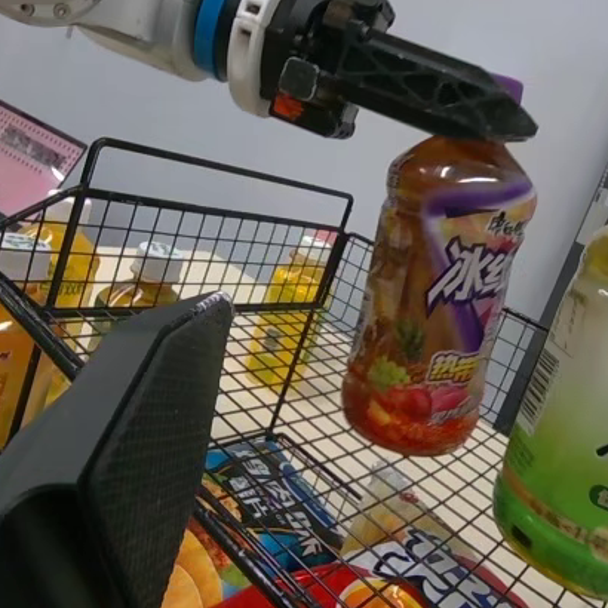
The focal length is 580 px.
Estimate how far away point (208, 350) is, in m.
0.090
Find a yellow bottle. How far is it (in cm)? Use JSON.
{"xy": [297, 282], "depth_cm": 54.7}
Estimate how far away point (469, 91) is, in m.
0.203
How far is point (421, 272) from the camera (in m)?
0.208
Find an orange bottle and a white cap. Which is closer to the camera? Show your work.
Orange bottle: pixel (458, 209), depth ≈ 20.1 cm
White cap: pixel (157, 261), depth ≈ 36.4 cm
Comparison: 20.1 < 36.4
Closer: orange bottle
